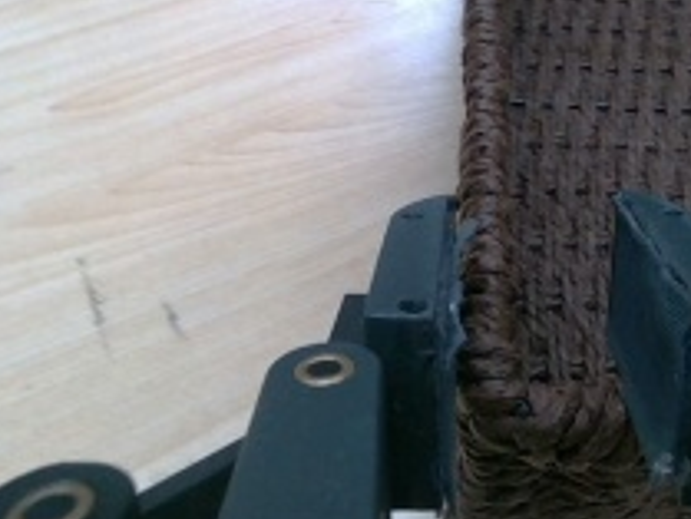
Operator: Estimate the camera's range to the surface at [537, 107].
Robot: 11.1 inches.
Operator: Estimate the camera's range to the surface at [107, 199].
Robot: 11.0 inches.
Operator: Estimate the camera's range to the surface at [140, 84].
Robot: 12.4 inches.
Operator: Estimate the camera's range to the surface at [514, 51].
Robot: 11.9 inches.
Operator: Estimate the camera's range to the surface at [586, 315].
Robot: 8.9 inches.
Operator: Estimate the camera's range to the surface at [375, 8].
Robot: 13.3 inches.
